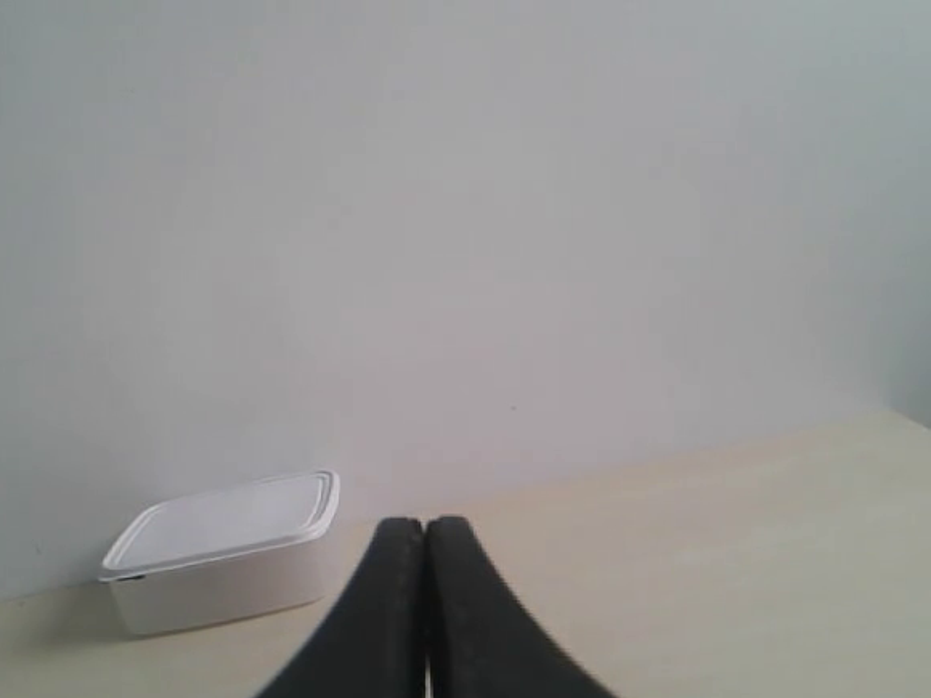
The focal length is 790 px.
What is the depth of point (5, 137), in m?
0.640
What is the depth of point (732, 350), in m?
0.720
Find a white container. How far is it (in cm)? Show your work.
Pixel: (225, 572)
Edge pixels: (101, 582), (328, 534)
Size in the image = √((328 − 101)² + (582 − 534)²) = 232 px
Real size ≈ 18.6 cm
Depth = focal length × real size ÷ size in the image = 790 × 18.6 ÷ 232 = 63.3 cm
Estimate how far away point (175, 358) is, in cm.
70.4
